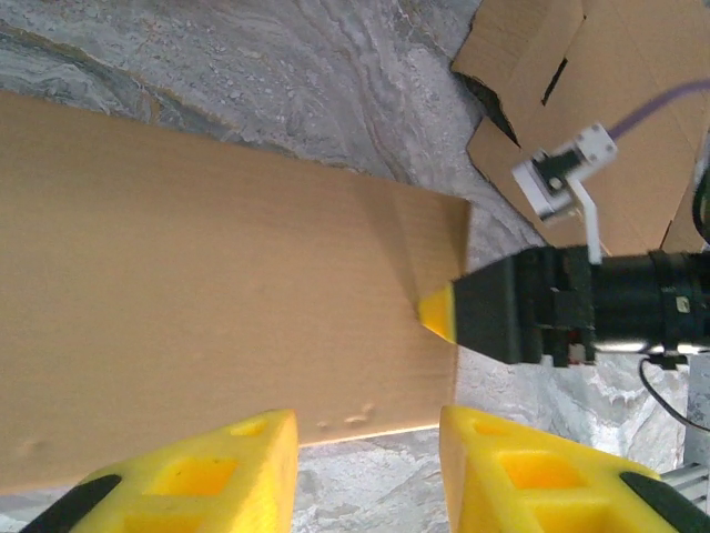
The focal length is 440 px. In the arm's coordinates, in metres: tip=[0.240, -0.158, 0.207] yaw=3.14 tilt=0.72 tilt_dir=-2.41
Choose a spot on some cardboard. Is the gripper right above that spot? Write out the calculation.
Cardboard: pixel (198, 283)
Going straight down, the gripper lands at: (197, 337)
Gap right in the picture: about 0.001 m
Gap up in the picture: about 0.029 m
Picture right, in the arm's axes = (cos(yaw), sin(yaw)) = (cos(3.14), sin(3.14)) = (-1.000, 0.002)
Picture up, in the arm's axes = (-sin(yaw), cos(yaw)) = (-0.002, -1.000)
Move = gap right * picture right + gap up * picture up = 0.001 * (-1.000, 0.002) + 0.029 * (-0.002, -1.000) = (-0.001, -0.029) m
New position = tip + move = (0.240, -0.158) + (-0.001, -0.029) = (0.239, -0.187) m
Distance to move = sqrt((-0.001)^2 + (-0.029)^2) = 0.029 m
Lined up (within 0.02 m)? 0.029 >= 0.02, so no
